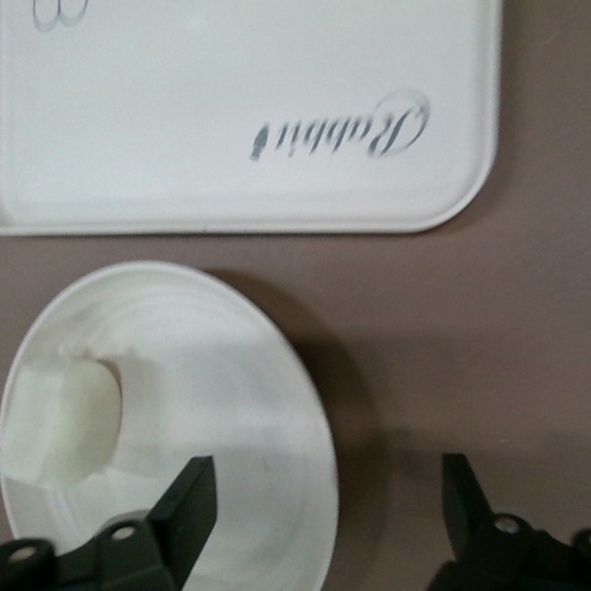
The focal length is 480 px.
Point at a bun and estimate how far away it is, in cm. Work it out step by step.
Pixel: (62, 420)
Endpoints: (47, 486), (75, 357)
Size in the image = √((75 − 47)² + (486 − 357)²) = 132 px
Real size ≈ 6.4 cm
Distance = focal length × real size / size in the image = 480 × 6.4 / 132 = 23.3 cm
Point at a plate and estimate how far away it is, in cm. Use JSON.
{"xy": [185, 357], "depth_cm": 24.4}
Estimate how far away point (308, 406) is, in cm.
21.2
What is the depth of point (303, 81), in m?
0.22
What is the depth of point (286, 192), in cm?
22.6
